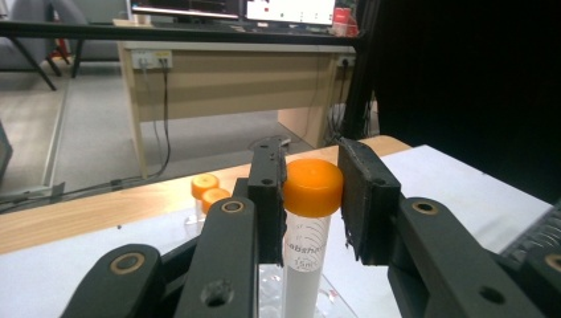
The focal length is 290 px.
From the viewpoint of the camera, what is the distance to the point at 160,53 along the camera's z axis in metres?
1.31

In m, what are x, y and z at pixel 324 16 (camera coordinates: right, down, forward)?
(0.302, -0.956, 1.925)

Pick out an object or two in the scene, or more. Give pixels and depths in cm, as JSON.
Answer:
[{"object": "orange cap", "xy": [314, 186], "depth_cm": 8.3}, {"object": "wooden desk", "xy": [232, 80], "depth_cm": 153.3}]

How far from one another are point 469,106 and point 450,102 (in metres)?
0.08

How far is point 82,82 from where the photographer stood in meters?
2.98

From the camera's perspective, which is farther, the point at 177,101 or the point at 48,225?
the point at 177,101

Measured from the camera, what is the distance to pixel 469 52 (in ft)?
3.43

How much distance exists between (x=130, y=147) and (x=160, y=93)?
2.221 ft

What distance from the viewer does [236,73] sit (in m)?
1.53

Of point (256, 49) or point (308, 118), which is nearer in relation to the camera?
point (256, 49)

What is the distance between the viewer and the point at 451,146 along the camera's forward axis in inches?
46.47

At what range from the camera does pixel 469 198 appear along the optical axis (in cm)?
45.7

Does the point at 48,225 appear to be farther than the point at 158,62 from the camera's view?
No

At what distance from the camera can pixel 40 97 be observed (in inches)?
98.04

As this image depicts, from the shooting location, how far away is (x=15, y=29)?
74.8cm

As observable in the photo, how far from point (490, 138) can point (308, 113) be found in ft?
3.81

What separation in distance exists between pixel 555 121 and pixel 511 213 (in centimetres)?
67.9

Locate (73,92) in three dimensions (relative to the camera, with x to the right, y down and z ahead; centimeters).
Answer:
(-194.6, -62.9, 268.6)
